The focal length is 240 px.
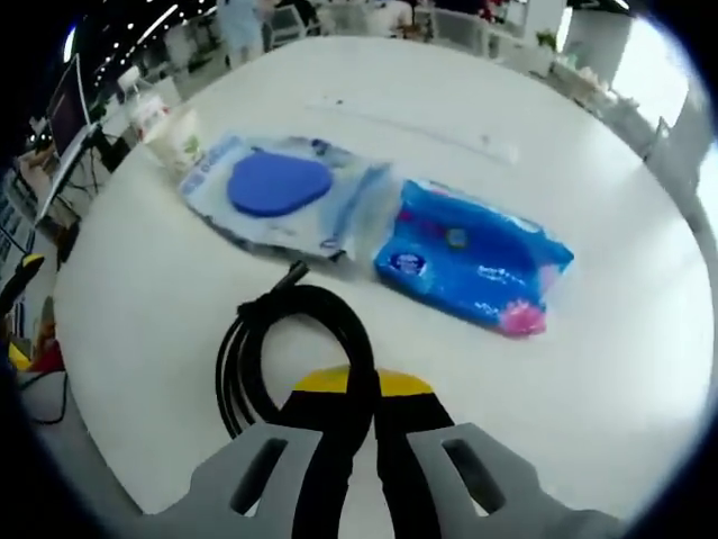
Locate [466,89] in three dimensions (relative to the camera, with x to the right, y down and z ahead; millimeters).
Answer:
(186, -312, 295)

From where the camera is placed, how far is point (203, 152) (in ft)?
0.700

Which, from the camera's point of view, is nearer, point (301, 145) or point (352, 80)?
point (301, 145)

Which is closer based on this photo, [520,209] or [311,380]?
[311,380]

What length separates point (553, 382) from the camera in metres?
0.118

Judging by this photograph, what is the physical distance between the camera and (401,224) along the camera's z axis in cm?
14.9

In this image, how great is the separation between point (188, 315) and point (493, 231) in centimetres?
23.3

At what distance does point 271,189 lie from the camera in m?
0.186

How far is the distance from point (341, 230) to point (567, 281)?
19.8 cm

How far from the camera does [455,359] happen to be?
135 mm

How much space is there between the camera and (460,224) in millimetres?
139

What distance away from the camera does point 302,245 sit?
157 mm

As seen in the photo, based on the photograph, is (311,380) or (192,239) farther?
(192,239)

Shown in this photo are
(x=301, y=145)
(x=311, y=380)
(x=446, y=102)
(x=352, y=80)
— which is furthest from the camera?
(x=352, y=80)

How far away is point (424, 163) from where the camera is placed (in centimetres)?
20.6

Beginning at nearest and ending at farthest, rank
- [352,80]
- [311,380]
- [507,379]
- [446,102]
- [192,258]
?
[311,380]
[507,379]
[192,258]
[446,102]
[352,80]

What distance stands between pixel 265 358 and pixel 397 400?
0.326 feet

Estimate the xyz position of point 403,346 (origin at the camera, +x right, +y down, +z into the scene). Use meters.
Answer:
(0.028, 0.047, 0.141)

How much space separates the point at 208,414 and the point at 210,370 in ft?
0.113

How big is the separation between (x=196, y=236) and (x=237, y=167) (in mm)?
82

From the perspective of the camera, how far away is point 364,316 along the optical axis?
150 millimetres

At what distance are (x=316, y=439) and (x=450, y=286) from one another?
0.120 m

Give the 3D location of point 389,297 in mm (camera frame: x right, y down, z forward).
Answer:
(20, 18, 155)
